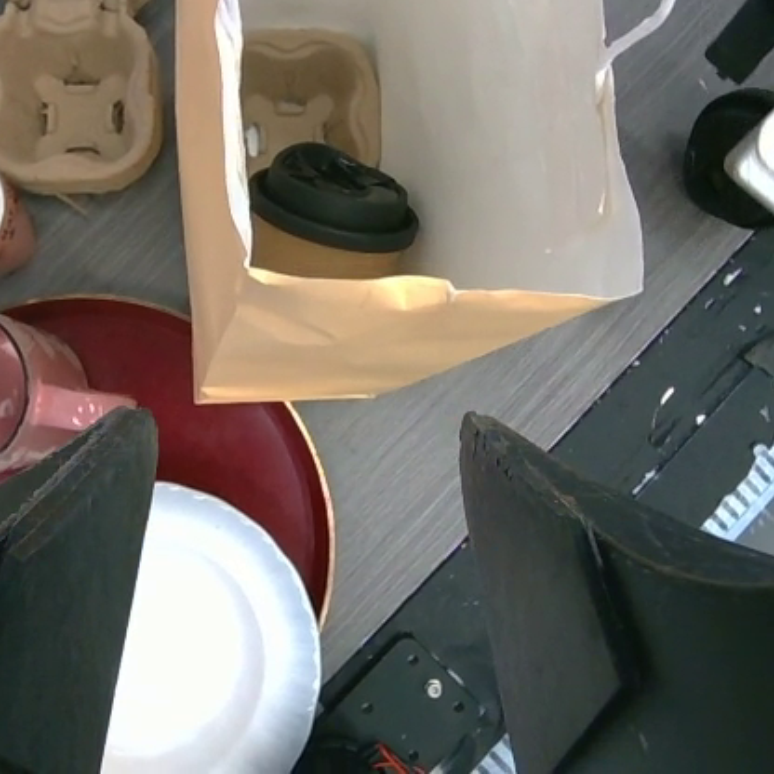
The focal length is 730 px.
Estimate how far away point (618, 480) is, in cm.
47.6
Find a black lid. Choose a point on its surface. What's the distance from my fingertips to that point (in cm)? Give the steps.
Where the fingertips would meet: at (305, 421), depth: about 14.9 cm
Black lid: at (326, 198), depth: about 34.5 cm
Forward = object depth - fingertip depth = 34.5 - 14.9 = 19.6 cm
Right of the fingertips: about 0.5 cm
Down from the fingertips: about -8.1 cm
Straight-line distance = sqrt(forward^2 + right^2 + down^2) = sqrt(19.6^2 + 0.5^2 + (-8.1)^2) = 21.2 cm
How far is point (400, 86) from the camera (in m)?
0.40
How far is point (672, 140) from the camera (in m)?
0.50
